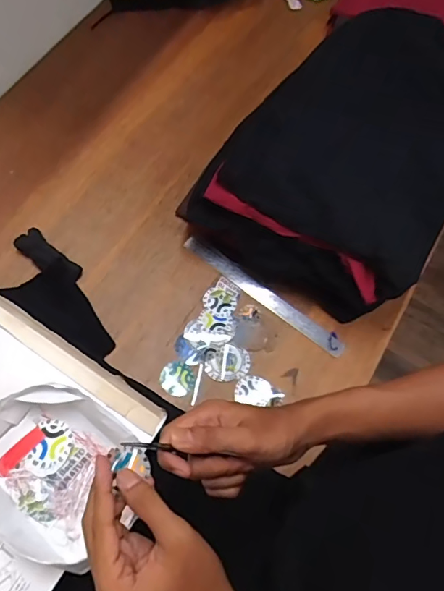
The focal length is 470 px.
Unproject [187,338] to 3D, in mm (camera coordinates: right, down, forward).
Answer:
(-59, 71, 778)

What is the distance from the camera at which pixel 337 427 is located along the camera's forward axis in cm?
43.2

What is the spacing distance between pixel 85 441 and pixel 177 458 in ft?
0.657

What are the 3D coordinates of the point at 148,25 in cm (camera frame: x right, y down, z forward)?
(-16.6, -60.2, 103.4)

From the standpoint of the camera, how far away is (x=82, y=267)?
0.803m

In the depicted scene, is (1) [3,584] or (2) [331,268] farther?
(2) [331,268]

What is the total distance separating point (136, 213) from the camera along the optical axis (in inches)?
33.36

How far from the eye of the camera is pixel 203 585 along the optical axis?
0.327 meters

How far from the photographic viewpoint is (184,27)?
41.09 inches

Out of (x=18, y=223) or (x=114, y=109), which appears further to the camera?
(x=114, y=109)

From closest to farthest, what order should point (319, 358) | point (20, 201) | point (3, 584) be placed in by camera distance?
point (3, 584), point (319, 358), point (20, 201)

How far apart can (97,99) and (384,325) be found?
2.425 ft

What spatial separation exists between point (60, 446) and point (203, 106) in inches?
30.02

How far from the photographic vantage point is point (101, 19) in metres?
1.050

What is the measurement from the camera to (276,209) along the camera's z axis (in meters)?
0.710

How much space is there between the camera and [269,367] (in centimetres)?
77.3

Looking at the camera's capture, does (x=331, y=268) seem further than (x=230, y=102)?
No

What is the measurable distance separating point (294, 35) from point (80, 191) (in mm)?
608

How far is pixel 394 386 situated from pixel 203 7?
98.3 centimetres

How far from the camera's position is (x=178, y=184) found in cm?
88.8

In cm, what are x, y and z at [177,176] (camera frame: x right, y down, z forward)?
(-8.8, -22.9, 89.7)

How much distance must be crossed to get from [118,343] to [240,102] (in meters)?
0.596

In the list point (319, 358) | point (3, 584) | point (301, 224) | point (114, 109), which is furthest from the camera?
point (114, 109)
